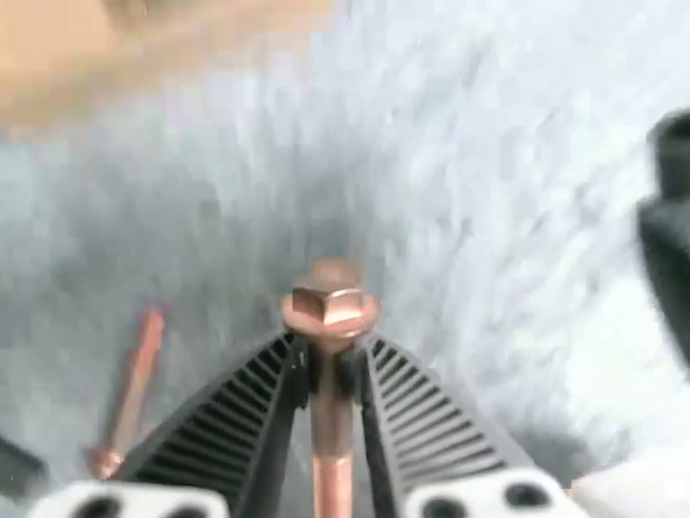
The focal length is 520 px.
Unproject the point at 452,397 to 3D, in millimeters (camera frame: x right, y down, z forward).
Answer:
(21, 27, 101)

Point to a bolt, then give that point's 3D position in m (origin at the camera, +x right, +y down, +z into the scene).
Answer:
[331,309], at (-0.003, 0.011, 0.118)

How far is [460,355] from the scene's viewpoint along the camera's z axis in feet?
0.81

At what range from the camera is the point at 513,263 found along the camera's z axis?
9.70 inches

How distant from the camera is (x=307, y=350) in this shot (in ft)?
0.40

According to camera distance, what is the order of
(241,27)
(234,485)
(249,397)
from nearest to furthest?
1. (234,485)
2. (249,397)
3. (241,27)

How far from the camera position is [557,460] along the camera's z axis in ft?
0.82

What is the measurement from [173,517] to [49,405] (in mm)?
196

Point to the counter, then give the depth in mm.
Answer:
[499, 210], 244 mm

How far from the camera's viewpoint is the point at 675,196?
0.451ft

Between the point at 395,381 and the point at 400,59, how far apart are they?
0.563 feet

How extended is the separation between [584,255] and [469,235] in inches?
2.22

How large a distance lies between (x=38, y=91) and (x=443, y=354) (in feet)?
0.68

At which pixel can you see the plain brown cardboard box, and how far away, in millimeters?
(151, 25), 212 millimeters

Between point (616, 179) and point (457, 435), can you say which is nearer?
point (457, 435)

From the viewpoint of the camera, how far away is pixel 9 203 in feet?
0.74

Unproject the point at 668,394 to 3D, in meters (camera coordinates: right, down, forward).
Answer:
(0.156, 0.065, 0.254)

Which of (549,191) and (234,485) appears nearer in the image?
(234,485)

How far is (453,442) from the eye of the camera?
3.52 inches

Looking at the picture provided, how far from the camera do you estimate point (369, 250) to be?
0.791 ft
